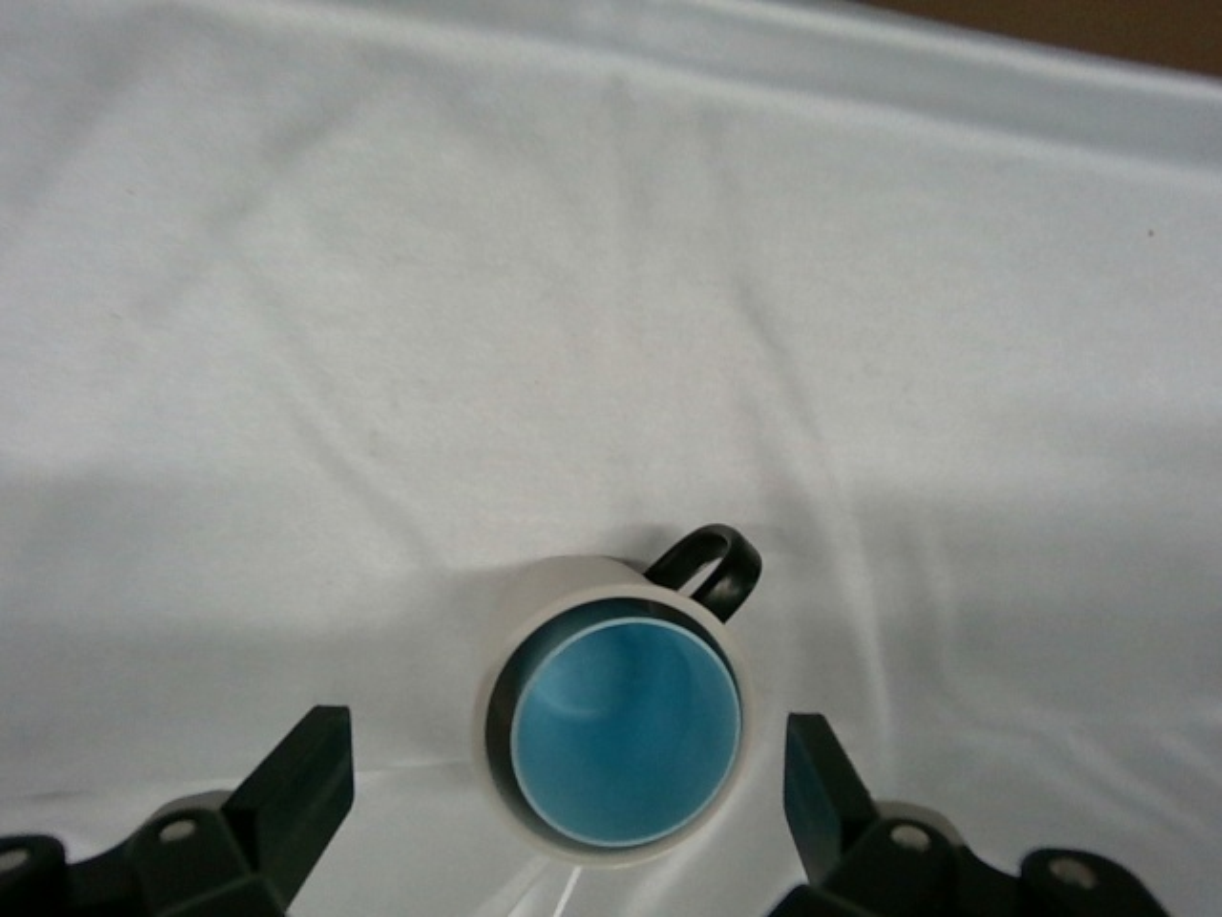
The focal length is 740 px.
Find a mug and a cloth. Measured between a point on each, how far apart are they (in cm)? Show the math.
Mug: at (613, 705), depth ≈ 29.1 cm
Cloth: at (401, 300), depth ≈ 28.6 cm
Difference in the image plane ≈ 17.8 cm
Depth difference = 29.1 − 28.6 = 0.5 cm
Distance = √(difference in the image plane² + depth difference²) = √(17.8² + 0.5²) = 17.8 cm
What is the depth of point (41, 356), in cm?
26.3
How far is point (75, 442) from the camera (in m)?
0.266
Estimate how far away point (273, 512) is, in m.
0.281
